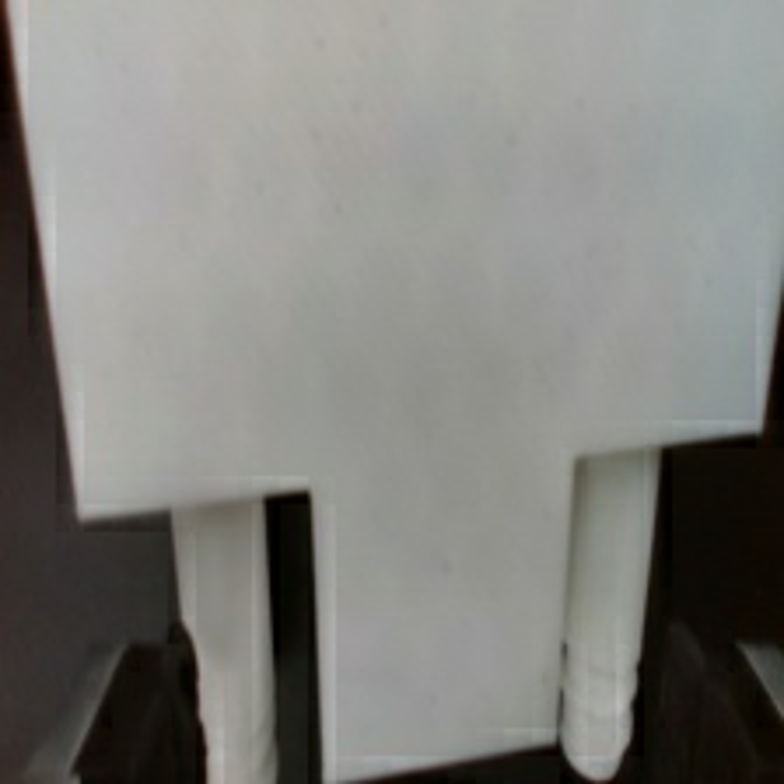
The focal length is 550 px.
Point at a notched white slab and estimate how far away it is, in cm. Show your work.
Pixel: (386, 246)
Edges: (64, 390), (757, 390)
Size in pixels = 757 − 64 = 693 px
Real size ≈ 10.3 cm
Distance from the camera = focal length × real size ÷ size in pixels = 550 × 10.3 ÷ 693 = 8.2 cm
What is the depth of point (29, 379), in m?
0.101
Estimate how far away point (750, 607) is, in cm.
13.6
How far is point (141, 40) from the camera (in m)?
0.066
